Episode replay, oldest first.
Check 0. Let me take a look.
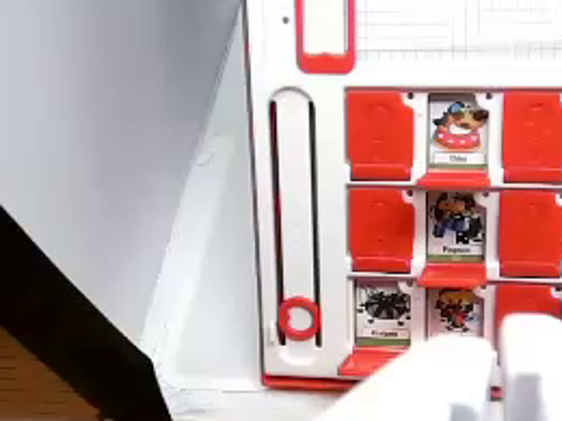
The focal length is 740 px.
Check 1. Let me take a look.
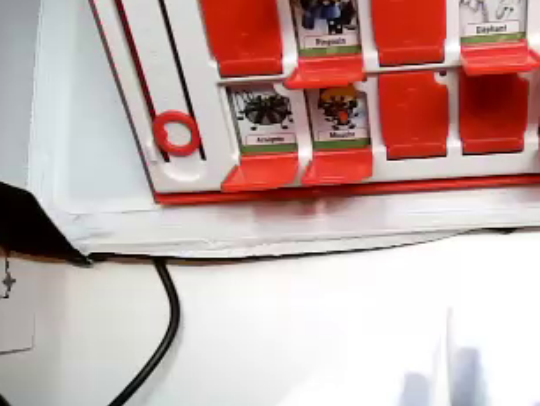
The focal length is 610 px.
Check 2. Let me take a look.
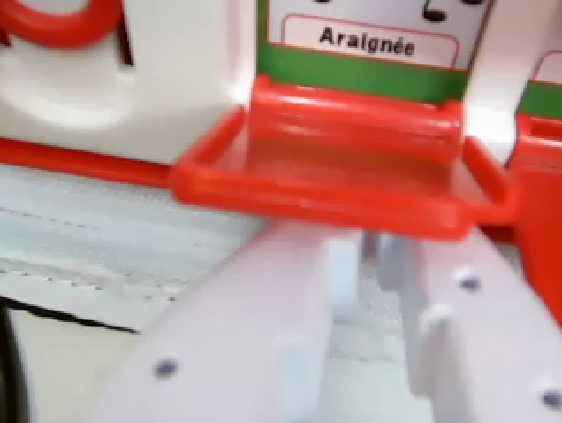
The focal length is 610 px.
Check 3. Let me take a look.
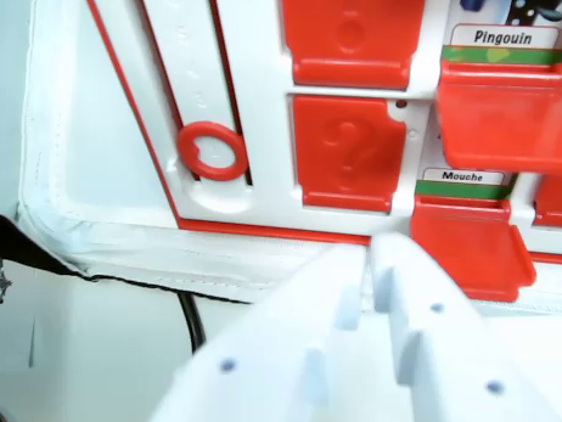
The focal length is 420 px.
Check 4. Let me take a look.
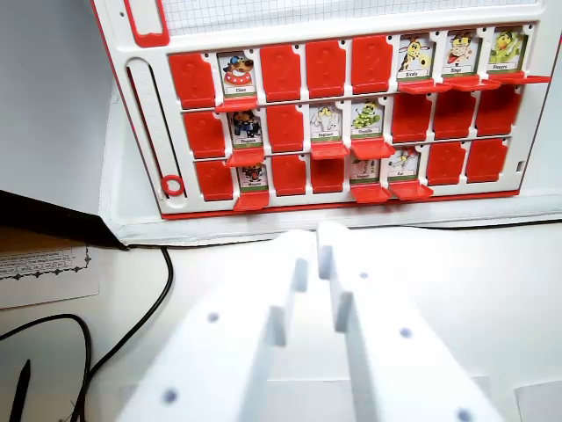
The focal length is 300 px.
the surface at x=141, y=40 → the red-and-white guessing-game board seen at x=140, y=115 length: 0.052 metres
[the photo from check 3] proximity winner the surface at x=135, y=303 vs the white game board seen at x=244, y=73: the white game board seen at x=244, y=73
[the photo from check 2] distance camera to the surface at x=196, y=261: 0.099 metres
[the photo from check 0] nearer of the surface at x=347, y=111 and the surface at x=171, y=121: the surface at x=347, y=111
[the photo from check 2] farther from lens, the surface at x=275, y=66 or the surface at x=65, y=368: the surface at x=65, y=368
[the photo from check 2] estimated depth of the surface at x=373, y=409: 0.109 metres
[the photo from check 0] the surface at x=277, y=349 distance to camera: 0.335 metres
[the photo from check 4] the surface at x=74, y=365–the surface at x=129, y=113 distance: 0.220 metres
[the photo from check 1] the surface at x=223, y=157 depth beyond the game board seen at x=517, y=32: 0.043 metres
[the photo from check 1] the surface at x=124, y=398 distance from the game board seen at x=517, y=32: 0.220 metres
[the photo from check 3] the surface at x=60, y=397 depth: 0.174 metres
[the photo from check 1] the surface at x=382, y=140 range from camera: 0.256 metres
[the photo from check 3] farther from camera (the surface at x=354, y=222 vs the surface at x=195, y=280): the surface at x=195, y=280
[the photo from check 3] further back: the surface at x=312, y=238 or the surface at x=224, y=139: the surface at x=312, y=238
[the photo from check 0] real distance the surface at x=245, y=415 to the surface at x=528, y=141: 0.174 metres
